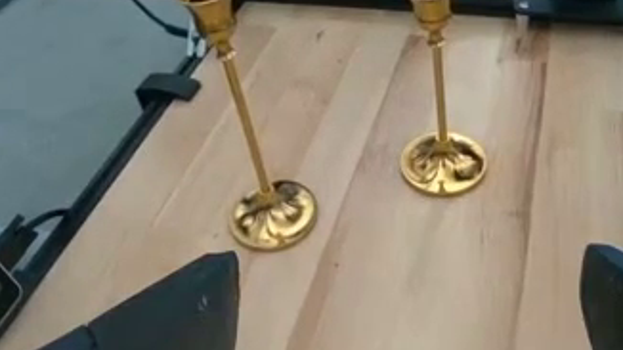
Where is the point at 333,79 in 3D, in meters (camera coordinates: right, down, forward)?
(0.022, -0.091, 0.585)

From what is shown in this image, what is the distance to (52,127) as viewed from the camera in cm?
201.8

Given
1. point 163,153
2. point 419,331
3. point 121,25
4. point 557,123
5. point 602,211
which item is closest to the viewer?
point 419,331

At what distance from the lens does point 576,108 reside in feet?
1.670

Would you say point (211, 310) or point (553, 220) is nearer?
point (211, 310)

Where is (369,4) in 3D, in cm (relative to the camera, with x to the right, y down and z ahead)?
(6.4, -18.3, 66.0)

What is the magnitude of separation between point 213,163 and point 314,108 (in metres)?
0.104

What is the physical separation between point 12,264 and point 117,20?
2.181 meters

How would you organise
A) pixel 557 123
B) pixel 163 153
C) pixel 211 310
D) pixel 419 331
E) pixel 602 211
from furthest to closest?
1. pixel 163 153
2. pixel 557 123
3. pixel 602 211
4. pixel 419 331
5. pixel 211 310

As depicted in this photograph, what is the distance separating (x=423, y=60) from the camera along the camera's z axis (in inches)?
22.99

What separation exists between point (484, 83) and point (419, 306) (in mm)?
240

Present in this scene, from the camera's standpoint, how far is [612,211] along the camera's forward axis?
43.0cm

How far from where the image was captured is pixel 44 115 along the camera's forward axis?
2.067 metres

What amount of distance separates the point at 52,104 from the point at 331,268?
1904 millimetres

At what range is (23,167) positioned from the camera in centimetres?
190.2

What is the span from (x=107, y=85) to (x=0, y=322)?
181.8 cm

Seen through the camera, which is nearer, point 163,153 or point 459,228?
point 459,228

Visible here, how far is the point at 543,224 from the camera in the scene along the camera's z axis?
432mm

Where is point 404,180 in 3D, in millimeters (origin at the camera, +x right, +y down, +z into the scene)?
(73, 4, 481)

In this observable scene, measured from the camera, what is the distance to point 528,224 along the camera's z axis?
0.434m

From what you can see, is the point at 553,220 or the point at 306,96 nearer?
the point at 553,220

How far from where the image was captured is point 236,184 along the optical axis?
1.660 ft

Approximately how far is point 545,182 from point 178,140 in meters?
0.312
